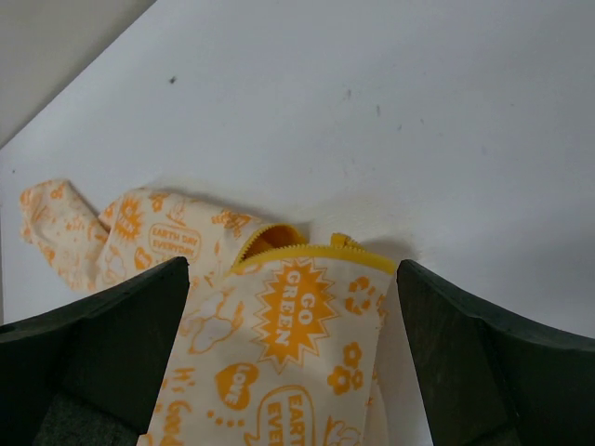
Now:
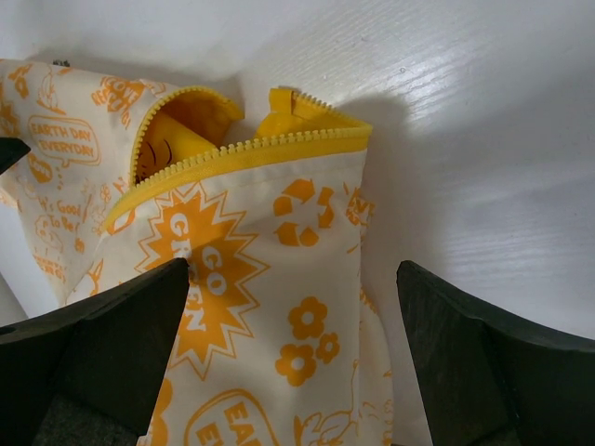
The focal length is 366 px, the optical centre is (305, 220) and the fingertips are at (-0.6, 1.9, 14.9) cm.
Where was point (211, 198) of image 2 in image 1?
[317, 268]
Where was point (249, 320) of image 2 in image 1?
[320, 344]
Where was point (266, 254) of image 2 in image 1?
[339, 308]
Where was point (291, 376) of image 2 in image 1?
[335, 387]
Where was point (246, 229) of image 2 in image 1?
[332, 291]
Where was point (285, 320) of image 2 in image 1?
[341, 350]
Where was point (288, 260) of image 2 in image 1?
[349, 317]
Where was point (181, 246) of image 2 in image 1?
[290, 289]
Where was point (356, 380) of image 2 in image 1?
[365, 415]
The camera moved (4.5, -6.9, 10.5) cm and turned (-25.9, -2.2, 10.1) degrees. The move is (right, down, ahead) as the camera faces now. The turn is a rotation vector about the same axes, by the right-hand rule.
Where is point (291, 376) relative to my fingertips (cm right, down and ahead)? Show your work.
Match in image 1: (335, 387)
Lens distortion: small
Without the rotation = (335, 387) rotated by (25.9, 2.2, -10.1) degrees = (359, 204)
Shift in y = 204 - 376 = -172 px
Pixels from centre = 204 - 220 = -16 px
Depth = (focal length * move down - pixels from centre * move ahead) / shift = (366 * (-6.9) - (-16) * 10.5) / (-172) = (-2525.4 - (-168)) / (-172) = -2357.4 / (-172) = 13.7 cm
Right of the camera = (x - centre x) * depth / focal length = (291 - 305) * 13.7 / 366 = -0.5 cm
Down from the camera = (y - centre y) * depth / focal length = (376 - 220) * 13.7 / 366 = 5.8 cm
From the fingertips = (right, down, depth) - fingertips = (-0.5, 5.8, 13.7) - (-0.6, 1.9, 14.9) = (0.1, 3.9, -1.2) cm
Between the fingers? maybe
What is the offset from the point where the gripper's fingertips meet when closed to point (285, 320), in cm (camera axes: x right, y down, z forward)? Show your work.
Match in image 1: (341, 350)
Lens distortion: small
Without the rotation = (341, 350) rotated by (25.9, 2.2, -10.1) degrees = (360, 171)
Shift in y = 171 - 320 = -149 px
Pixels from centre = 171 - 220 = -49 px
Depth = (focal length * move down - pixels from centre * move ahead) / shift = (366 * (-6.9) - (-49) * 10.5) / (-149) = (-2525.4 - (-514.5)) / (-149) = -2010.9 / (-149) = 13.5 cm
Right of the camera = (x - centre x) * depth / focal length = (285 - 305) * 13.5 / 366 = -0.7 cm
Down from the camera = (y - centre y) * depth / focal length = (320 - 220) * 13.5 / 366 = 3.7 cm
From the fingertips = (right, down, depth) - fingertips = (-0.7, 3.7, 13.5) - (-0.6, 1.9, 14.9) = (-0.1, 1.8, -1.4) cm
Between the fingers? yes
